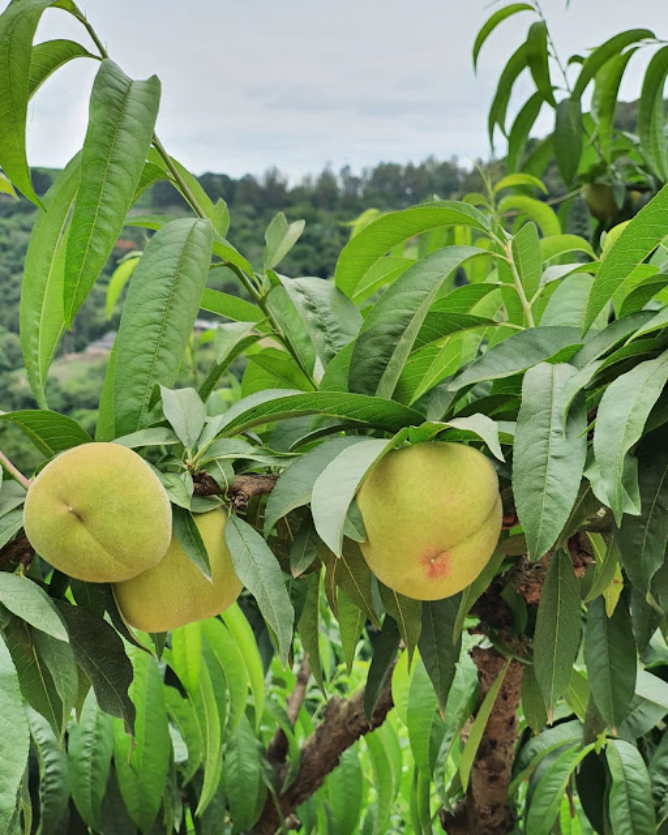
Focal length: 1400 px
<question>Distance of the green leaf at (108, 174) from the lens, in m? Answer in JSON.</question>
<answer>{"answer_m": 0.641}</answer>
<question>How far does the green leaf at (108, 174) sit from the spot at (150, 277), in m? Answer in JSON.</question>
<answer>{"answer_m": 0.054}</answer>
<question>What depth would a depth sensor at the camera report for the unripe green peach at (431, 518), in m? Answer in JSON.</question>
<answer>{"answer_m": 0.608}</answer>
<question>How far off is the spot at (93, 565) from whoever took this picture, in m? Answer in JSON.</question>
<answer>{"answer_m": 0.603}</answer>
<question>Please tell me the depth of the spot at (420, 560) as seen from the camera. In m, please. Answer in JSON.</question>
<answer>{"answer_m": 0.611}</answer>
